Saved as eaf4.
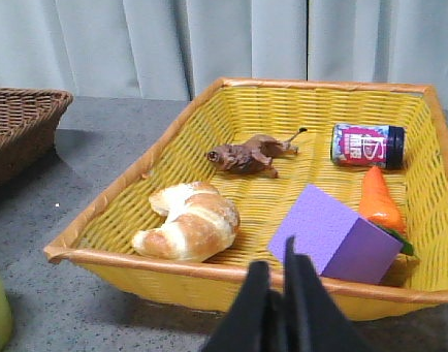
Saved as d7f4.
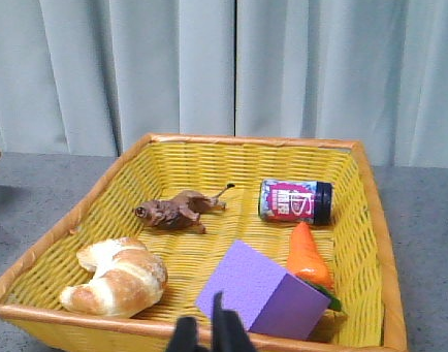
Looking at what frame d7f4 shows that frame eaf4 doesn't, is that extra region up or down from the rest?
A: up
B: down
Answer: A
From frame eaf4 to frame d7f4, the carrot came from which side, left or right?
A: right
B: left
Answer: A
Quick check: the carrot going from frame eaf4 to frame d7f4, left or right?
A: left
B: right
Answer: A
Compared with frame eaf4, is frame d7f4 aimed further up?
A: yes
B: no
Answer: A
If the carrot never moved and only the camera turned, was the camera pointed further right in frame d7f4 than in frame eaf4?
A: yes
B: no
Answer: A
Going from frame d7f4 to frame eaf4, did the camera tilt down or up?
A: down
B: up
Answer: A
